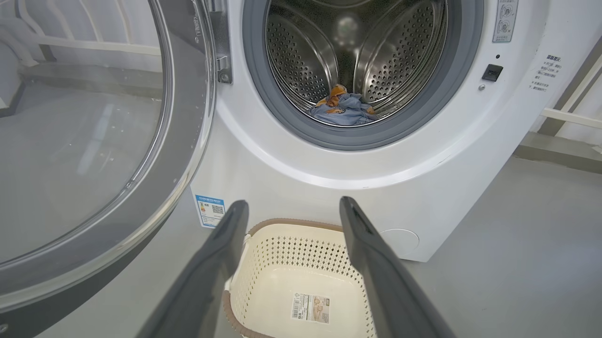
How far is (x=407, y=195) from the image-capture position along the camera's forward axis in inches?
16.74

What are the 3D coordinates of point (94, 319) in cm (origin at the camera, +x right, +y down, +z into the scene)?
(-37.2, 28.5, 39.8)

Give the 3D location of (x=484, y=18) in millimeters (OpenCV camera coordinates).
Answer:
(231, -182, 272)

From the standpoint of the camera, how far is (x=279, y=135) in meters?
0.404

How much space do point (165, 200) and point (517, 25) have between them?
0.441 meters

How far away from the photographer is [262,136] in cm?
40.7

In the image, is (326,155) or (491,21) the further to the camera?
(326,155)

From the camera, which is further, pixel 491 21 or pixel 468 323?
pixel 468 323

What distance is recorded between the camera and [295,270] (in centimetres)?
51.4

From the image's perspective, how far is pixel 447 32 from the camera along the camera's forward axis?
0.308 meters

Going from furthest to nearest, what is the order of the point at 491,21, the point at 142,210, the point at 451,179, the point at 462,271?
the point at 462,271, the point at 451,179, the point at 491,21, the point at 142,210

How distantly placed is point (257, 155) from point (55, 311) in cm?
30.3

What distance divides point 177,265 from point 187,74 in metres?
0.443

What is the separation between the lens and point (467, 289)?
0.512 m

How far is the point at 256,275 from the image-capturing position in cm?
48.0

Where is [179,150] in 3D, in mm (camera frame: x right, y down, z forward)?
(-116, -13, 224)

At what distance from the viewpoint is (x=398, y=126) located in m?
0.367

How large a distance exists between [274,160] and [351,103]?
218 millimetres

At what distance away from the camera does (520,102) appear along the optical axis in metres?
0.306

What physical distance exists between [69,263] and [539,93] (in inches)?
20.46

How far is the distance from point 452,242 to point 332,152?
47.6 centimetres

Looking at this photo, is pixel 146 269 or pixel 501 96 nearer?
pixel 501 96

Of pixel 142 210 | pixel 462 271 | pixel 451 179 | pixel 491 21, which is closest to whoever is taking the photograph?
pixel 142 210
